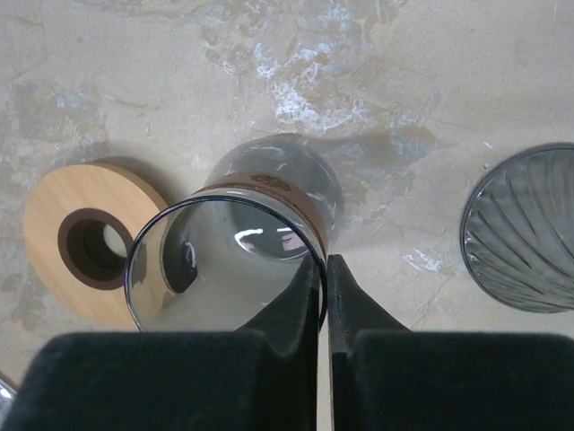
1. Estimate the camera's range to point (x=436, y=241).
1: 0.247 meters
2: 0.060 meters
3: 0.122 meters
1: 0.247 meters
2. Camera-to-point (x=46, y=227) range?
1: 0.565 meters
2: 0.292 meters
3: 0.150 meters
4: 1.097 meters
2: 0.292 meters
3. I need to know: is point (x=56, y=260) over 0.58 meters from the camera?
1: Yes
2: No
2: No
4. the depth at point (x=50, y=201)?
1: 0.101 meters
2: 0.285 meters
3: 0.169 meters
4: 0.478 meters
2: 0.285 meters
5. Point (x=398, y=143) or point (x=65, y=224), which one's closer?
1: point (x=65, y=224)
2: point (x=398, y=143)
2: point (x=398, y=143)
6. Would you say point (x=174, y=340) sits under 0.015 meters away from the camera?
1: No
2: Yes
1: No
